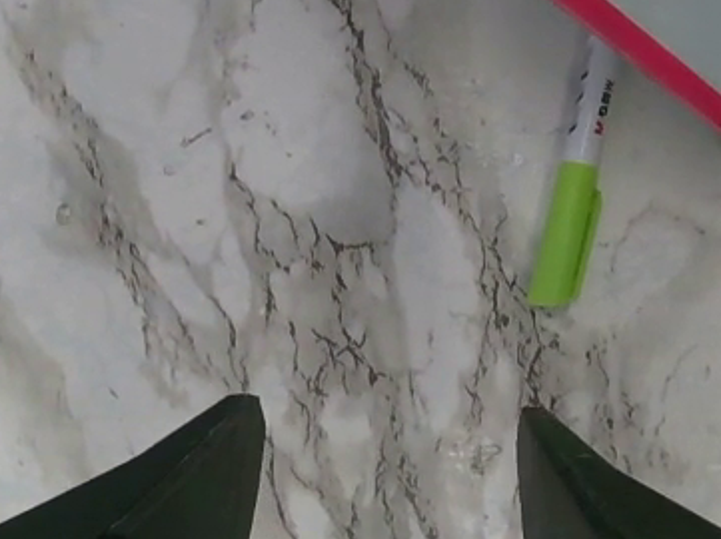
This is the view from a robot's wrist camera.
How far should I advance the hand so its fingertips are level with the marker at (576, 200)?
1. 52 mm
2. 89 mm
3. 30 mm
2

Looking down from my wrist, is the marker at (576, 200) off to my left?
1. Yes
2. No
2

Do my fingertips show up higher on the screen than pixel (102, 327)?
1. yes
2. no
2

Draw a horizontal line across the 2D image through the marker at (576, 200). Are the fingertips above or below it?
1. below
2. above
1

